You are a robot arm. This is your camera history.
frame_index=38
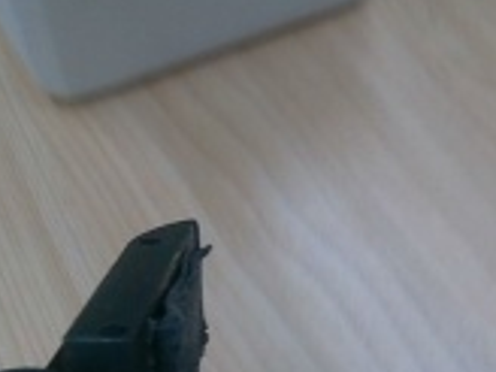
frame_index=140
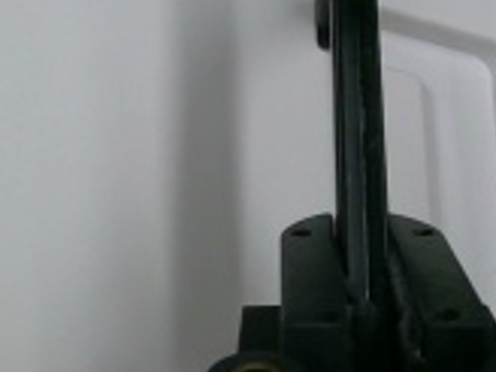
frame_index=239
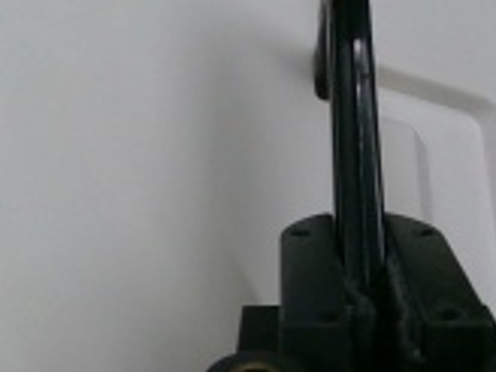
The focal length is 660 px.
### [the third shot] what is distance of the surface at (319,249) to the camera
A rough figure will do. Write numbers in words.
ninety-five millimetres

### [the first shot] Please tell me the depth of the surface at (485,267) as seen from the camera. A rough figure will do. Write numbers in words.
two hundred forty-three millimetres

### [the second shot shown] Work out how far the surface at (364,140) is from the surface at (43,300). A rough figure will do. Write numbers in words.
one hundred millimetres

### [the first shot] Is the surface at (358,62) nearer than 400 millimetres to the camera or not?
yep

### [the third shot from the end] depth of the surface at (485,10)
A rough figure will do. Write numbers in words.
three hundred thirteen millimetres

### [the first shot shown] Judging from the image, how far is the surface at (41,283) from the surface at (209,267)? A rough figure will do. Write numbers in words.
fifty-seven millimetres

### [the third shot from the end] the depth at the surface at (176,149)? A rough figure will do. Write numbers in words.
two hundred fifty-nine millimetres

